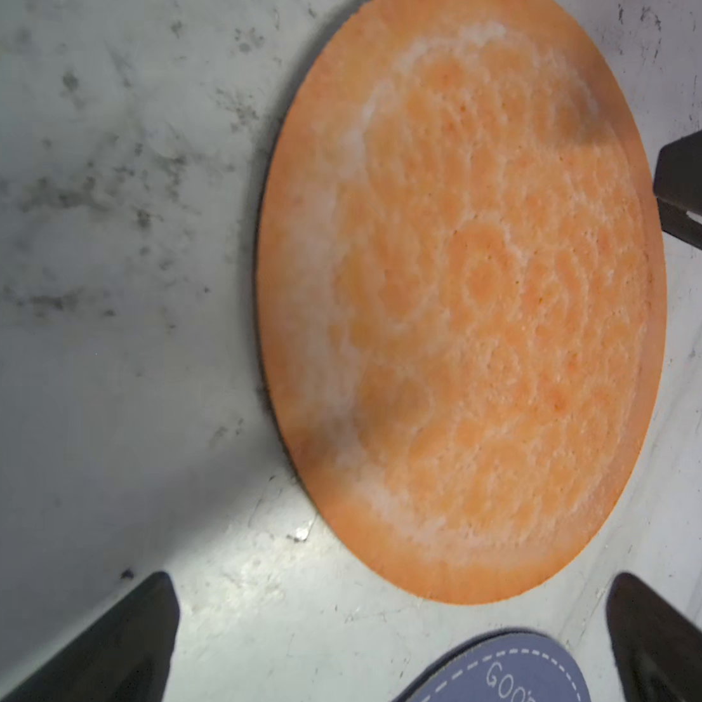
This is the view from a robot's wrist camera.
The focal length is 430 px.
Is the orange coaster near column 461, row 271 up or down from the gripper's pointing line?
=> up
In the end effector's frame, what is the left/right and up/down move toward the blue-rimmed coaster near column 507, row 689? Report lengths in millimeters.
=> 45 millimeters right and 110 millimeters down
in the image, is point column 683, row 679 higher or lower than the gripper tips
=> lower
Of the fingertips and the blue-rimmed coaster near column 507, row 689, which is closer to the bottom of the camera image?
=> the blue-rimmed coaster near column 507, row 689
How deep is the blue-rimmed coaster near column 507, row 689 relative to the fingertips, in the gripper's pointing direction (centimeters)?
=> 3.8 centimeters
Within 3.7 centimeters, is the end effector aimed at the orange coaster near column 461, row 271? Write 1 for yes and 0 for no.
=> 0
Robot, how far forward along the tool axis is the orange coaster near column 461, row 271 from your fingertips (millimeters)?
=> 79 millimeters
